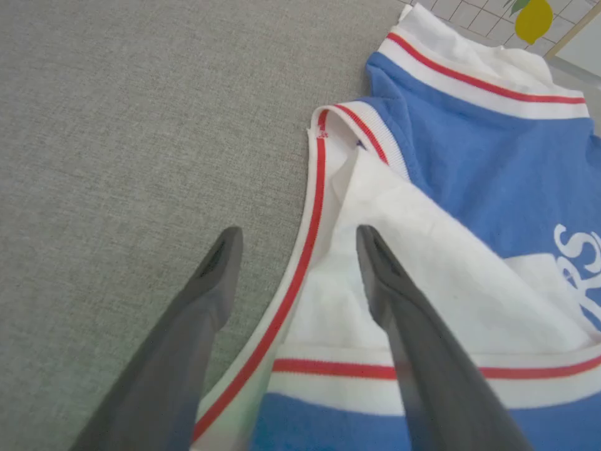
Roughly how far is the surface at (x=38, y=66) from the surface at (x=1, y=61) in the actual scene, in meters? 0.022
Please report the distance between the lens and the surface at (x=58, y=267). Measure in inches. 4.7
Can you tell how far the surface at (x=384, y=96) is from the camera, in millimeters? 182
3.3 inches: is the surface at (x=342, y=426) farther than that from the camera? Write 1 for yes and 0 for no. 1
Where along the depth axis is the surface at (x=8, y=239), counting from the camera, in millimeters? 120
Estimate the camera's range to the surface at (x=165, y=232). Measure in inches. 5.3
